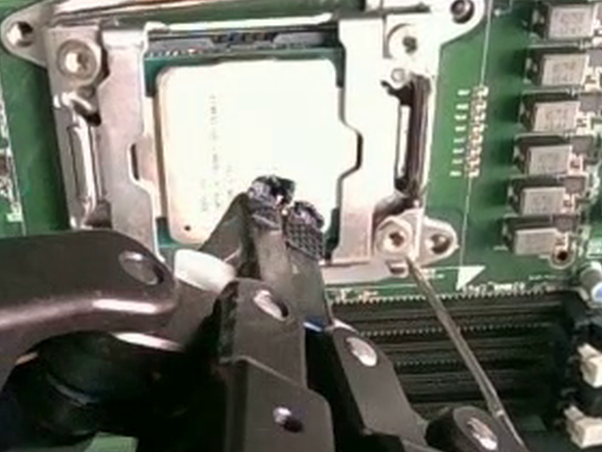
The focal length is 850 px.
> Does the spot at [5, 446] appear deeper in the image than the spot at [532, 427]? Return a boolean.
False
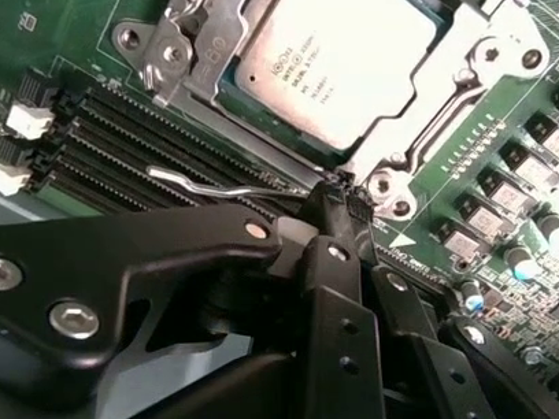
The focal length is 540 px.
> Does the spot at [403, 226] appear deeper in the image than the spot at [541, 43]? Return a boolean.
True
